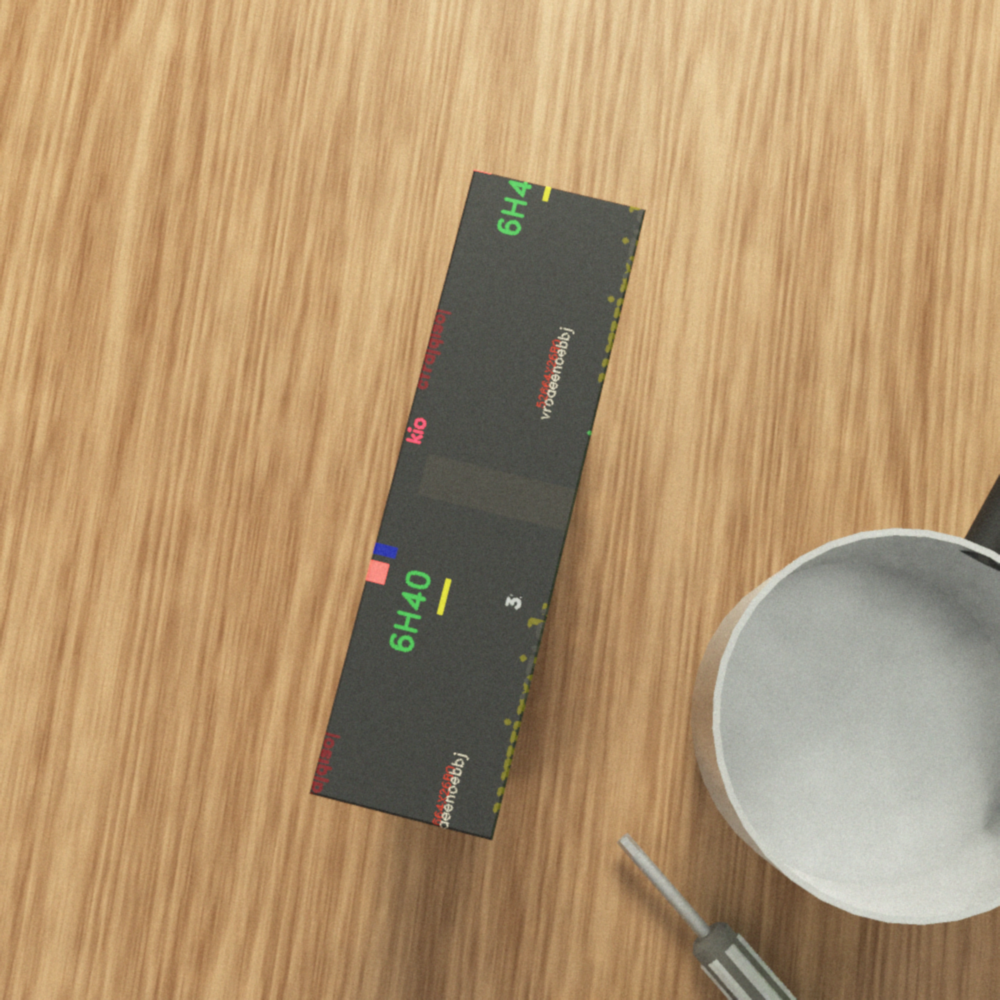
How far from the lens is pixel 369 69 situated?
2.485 ft

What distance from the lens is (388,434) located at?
72.8 cm

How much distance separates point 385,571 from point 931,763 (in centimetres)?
39.3

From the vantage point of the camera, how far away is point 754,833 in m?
0.604

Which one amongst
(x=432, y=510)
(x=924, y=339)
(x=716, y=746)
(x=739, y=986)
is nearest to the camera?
(x=432, y=510)

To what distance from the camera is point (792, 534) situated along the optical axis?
0.718 meters

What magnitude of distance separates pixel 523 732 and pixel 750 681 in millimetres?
117

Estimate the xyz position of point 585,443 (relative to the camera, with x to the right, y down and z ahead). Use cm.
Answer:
(2.5, -1.7, 41.7)

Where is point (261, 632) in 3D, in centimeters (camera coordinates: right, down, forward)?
(-12.1, 6.7, 71.3)

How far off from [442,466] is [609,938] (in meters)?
0.361

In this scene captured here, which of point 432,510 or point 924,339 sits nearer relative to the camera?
point 432,510

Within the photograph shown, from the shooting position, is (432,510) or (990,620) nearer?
(432,510)

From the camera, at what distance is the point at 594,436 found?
72.7 centimetres

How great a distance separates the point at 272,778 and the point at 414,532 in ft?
1.079

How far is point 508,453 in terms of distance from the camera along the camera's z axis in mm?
417

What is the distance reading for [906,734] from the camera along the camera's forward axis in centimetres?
69.9

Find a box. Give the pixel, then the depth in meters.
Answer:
(479, 506), 0.414 meters

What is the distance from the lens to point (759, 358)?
0.732m
